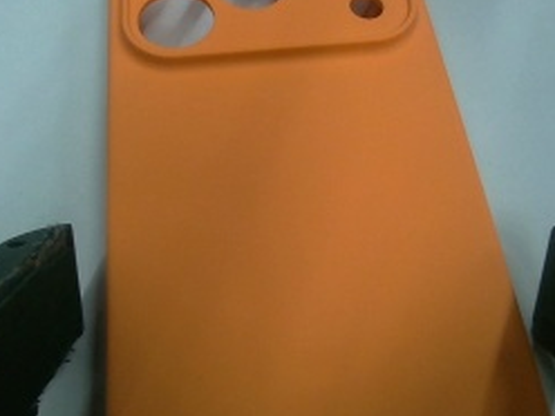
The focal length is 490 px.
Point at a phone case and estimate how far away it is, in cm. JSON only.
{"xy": [305, 247], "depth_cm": 9.1}
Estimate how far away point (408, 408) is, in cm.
8.1
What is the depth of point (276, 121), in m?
0.100
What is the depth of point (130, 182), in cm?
9.5
